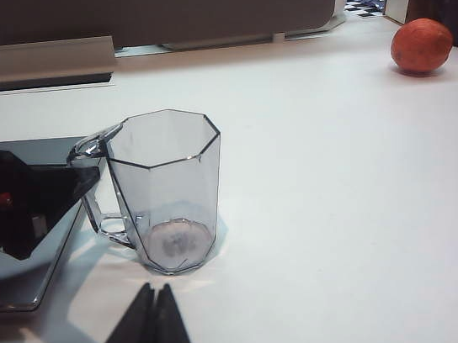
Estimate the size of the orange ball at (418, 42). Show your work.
Physical size ≈ 7.6 cm
Edge pixels: (402, 26), (440, 64)
Size in the image = √((440 - 402)² + (64 - 26)²) = 54 px
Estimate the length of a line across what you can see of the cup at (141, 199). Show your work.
Physical size ≈ 10.6 cm
Edge pixels: (139, 256), (145, 114)
Size in the image = √((145 - 139)² + (256 - 114)²) = 142 px
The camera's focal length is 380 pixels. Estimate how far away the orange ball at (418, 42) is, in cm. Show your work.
Depth = focal length · physical size / size in the image = 380 · 7.6 / 54 = 53.5 cm
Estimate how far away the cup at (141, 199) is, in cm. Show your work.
Depth = focal length · physical size / size in the image = 380 · 10.6 / 142 = 28.4 cm
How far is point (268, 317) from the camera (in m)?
0.251
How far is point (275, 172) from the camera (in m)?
0.388
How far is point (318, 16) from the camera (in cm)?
73.3
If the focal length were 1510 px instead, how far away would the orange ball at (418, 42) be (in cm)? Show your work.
Depth = focal length · physical size / size in the image = 1510 · 7.6 / 54 = 212.5 cm
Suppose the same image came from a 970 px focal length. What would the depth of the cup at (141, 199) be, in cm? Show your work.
Depth = focal length · physical size / size in the image = 970 · 10.6 / 142 = 72.4 cm
